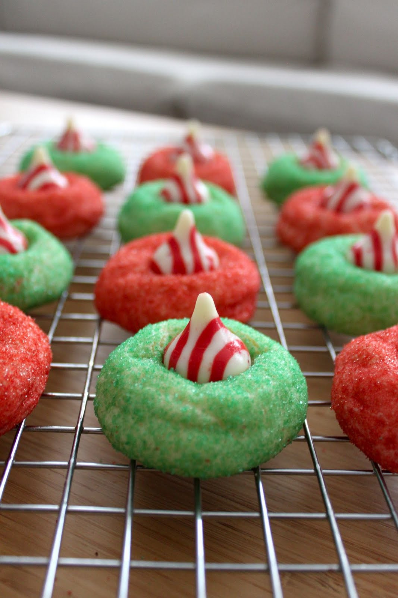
* **the green sugar-coated cookie at x=199, y=409 depth estimate (cm):** 23
* **the red sugar-coated cookie at x=172, y=291 or the white chocolate candy at x=206, y=347 farther away:** red sugar-coated cookie
* **the point at x=381, y=354 distance from viewpoint (cm):** 25
* **estimated depth of the point at x=228, y=393 (cm):** 23
* **the point at x=206, y=313 depth (cm):** 24
